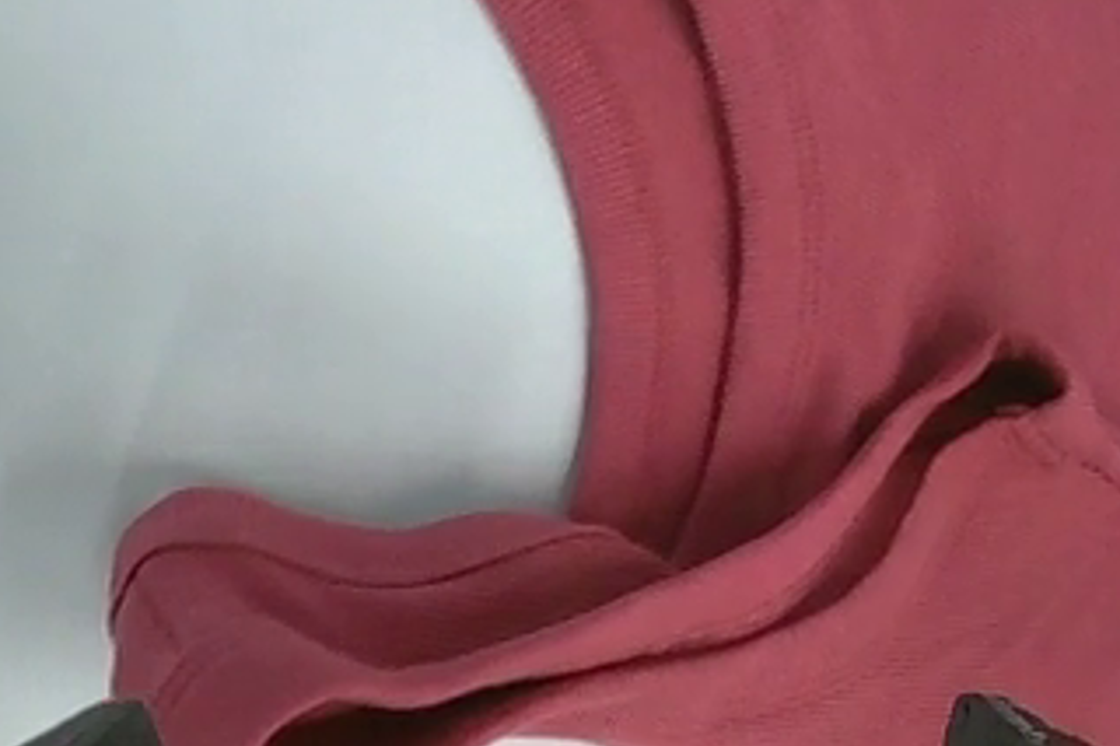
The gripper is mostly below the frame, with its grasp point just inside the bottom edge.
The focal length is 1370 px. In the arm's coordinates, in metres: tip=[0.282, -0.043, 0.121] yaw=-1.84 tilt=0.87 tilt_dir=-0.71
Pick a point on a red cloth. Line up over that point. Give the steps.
Red cloth: at (1013, 92)
Spot straight below the gripper: (356, 641)
Offset right in the image ≈ 0.169 m
Offset up in the image ≈ 0.104 m
Image right, in the arm's axes = (cos(yaw), sin(yaw)) = (cos(-1.84), sin(-1.84)) = (-0.266, -0.964)
Image up, in the arm's axes = (-sin(yaw), cos(yaw)) = (0.964, -0.266)
Move = offset right * image right + offset up * image up = 0.169 * (-0.266, -0.964) + 0.104 * (0.964, -0.266) = (0.055, -0.191) m
Target = tip + move = (0.282, -0.043) + (0.055, -0.191) = (0.337, -0.234) m
Distance to move = sqrt(0.055^2 + (-0.191)^2) = 0.199 m
Lined up before the move (within 0.02 m)? 0.199 >= 0.02, so no
